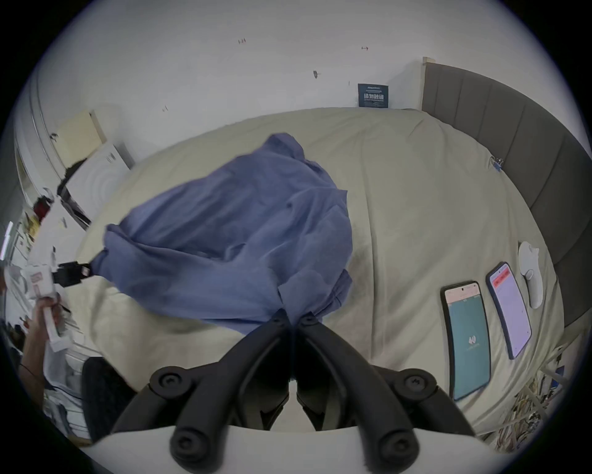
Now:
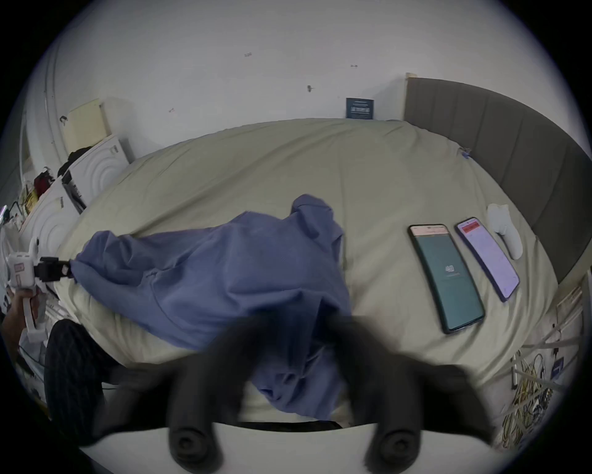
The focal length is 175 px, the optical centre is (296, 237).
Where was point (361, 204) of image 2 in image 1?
[394, 259]
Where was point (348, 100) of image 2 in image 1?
[360, 86]
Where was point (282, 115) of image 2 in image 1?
[287, 106]
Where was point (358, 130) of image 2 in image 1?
[378, 128]
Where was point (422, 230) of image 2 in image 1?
[456, 295]
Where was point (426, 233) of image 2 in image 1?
[458, 298]
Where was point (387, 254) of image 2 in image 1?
[416, 329]
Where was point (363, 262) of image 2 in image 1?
[391, 343]
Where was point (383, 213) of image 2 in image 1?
[417, 272]
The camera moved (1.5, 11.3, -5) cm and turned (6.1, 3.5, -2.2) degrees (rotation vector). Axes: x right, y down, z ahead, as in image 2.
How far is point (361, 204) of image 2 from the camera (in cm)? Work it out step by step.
Same point in image 1: (394, 259)
Lens distortion: too large to triangulate
Estimated depth ≈ 27.1 cm
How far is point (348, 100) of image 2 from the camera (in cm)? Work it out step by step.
Same point in image 1: (360, 86)
Lens distortion: too large to triangulate
Estimated depth ≈ 82.4 cm
